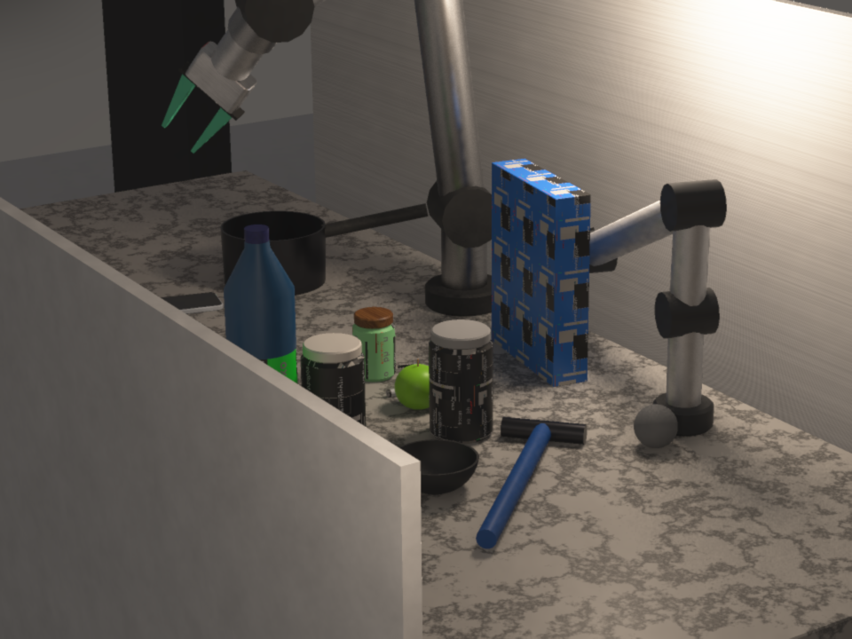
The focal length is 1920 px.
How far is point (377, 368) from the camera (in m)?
2.71
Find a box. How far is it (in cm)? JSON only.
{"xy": [540, 270], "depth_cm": 267.6}
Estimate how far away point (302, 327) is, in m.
2.93
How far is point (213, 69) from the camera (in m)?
2.71
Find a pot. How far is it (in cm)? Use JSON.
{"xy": [308, 242], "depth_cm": 306.3}
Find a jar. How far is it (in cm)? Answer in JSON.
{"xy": [376, 342], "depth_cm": 269.3}
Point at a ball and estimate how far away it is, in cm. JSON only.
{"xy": [655, 426], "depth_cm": 245.6}
